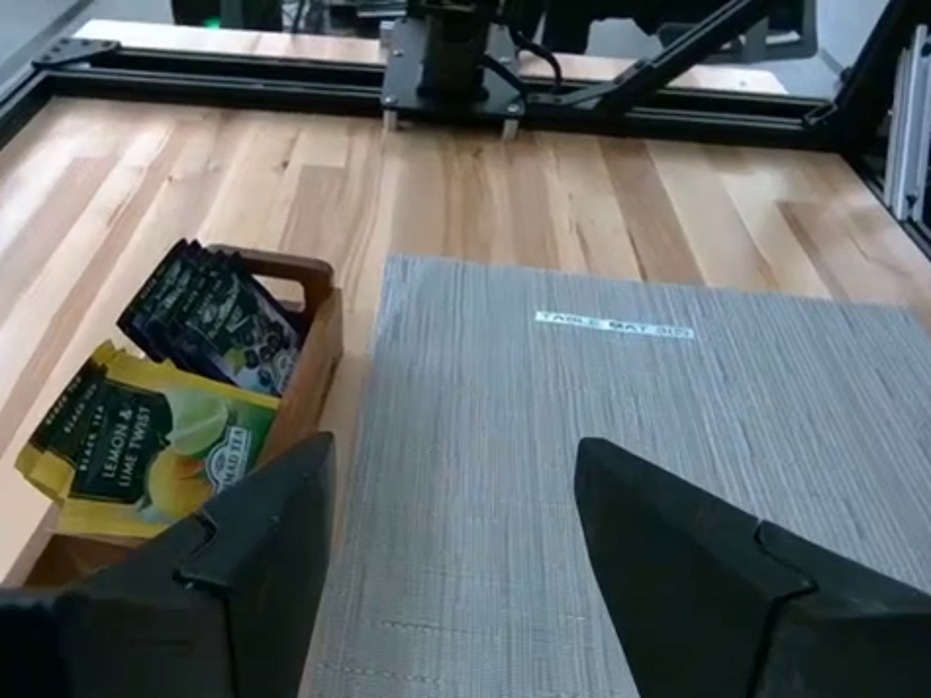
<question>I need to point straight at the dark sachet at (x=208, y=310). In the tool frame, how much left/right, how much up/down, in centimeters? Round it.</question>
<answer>Shift 11 centimeters left and 3 centimeters down.</answer>
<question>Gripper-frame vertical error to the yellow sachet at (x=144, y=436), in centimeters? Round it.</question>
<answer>You'd move 6 centimeters down.</answer>
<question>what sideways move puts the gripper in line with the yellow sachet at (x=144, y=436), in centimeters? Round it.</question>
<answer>11 centimeters left.</answer>
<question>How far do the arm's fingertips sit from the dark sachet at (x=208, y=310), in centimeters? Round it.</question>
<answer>Around 23 centimeters, I'd say.</answer>
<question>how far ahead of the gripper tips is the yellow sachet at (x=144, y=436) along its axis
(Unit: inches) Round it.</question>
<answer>I'd say 5 inches.</answer>
